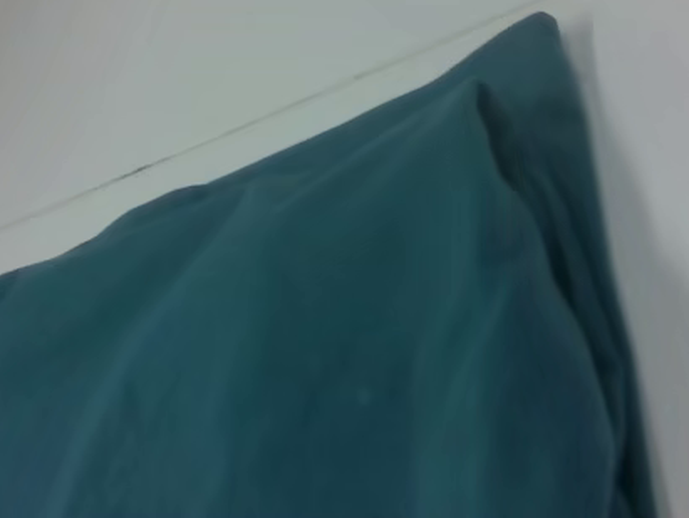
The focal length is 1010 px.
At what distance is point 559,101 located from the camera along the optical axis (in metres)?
0.332

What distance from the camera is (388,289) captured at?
308mm

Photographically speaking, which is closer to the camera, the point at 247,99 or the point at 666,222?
the point at 666,222

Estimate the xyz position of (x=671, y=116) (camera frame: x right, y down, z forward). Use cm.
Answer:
(9.8, -4.3, 31.2)

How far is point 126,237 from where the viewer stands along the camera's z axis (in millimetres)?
398

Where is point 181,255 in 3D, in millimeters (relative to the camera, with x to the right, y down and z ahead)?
(-60, -1, 374)

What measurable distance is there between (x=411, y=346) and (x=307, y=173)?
4.05 inches

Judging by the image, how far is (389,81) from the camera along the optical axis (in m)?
0.395

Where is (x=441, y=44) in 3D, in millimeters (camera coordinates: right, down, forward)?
(37, -82, 393)

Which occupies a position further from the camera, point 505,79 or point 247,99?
point 247,99

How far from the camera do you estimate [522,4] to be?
38.2 centimetres

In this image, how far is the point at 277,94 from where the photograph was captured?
42.9cm

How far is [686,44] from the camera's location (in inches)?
12.89

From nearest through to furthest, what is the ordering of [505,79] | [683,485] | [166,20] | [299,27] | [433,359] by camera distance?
[683,485] < [433,359] < [505,79] < [299,27] < [166,20]

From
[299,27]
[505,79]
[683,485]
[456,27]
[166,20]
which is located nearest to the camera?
[683,485]

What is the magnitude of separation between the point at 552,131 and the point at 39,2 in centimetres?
41.1

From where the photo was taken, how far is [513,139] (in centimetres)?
32.3

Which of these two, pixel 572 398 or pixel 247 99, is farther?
pixel 247 99

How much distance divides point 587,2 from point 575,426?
17.6 cm

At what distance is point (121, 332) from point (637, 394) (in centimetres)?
18.7

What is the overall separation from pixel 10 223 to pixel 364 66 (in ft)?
0.627

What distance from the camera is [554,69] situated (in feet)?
1.121
